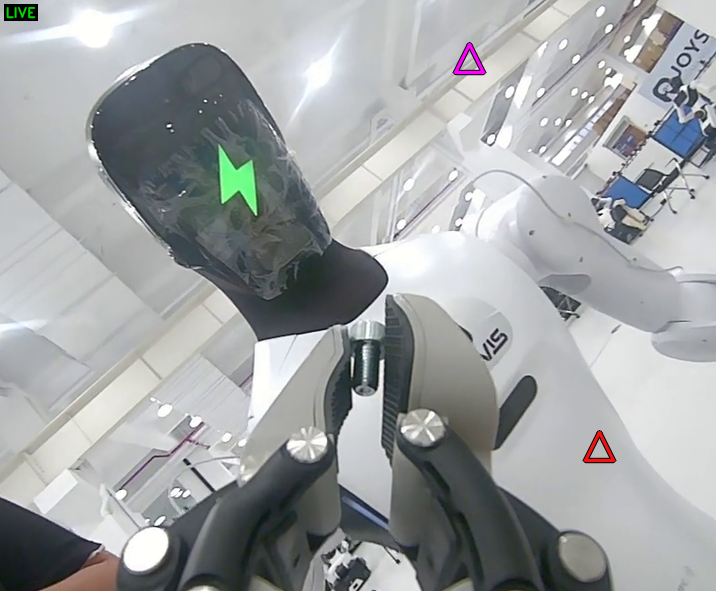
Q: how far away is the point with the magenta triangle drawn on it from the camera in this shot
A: 4.735 m
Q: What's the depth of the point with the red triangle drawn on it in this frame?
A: 0.348 m
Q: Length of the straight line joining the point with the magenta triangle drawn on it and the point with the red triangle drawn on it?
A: 5.337 m
